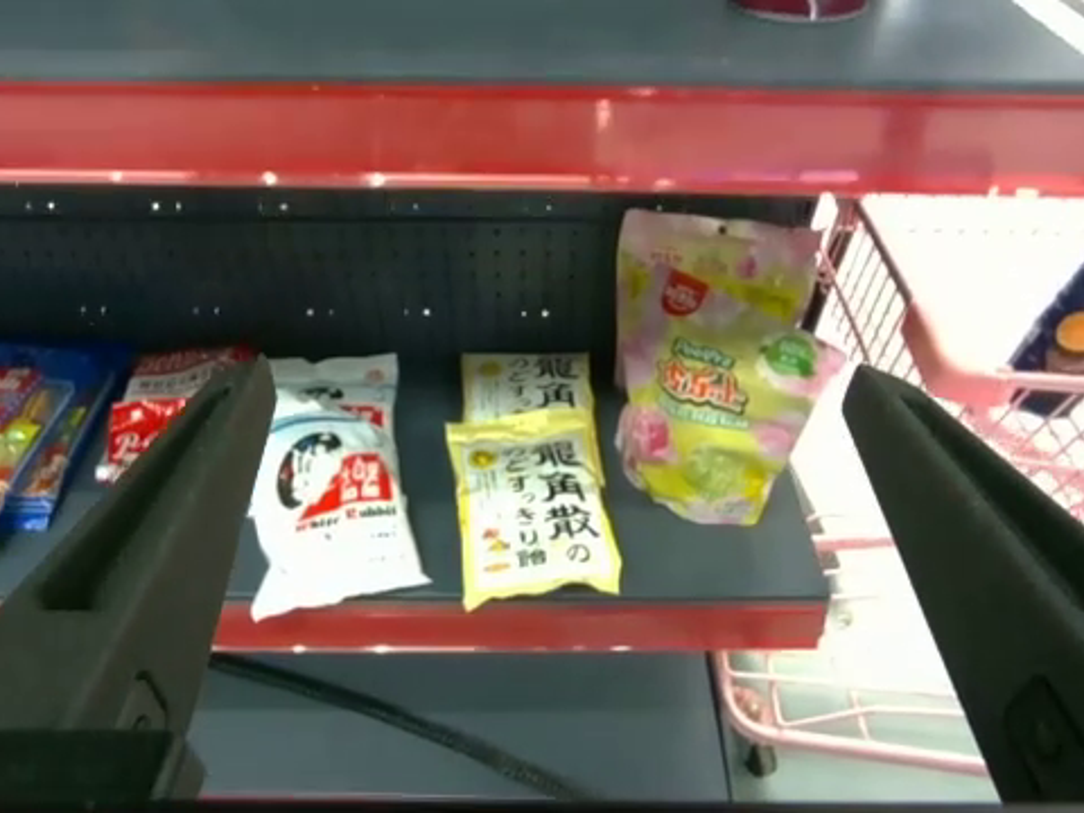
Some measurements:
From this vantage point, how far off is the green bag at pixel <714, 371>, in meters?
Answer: around 0.563 m
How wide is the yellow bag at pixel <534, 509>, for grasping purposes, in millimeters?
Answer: around 118 mm
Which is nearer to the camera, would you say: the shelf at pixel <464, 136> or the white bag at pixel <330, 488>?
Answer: the shelf
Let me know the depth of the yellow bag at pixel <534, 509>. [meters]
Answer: around 0.622 m
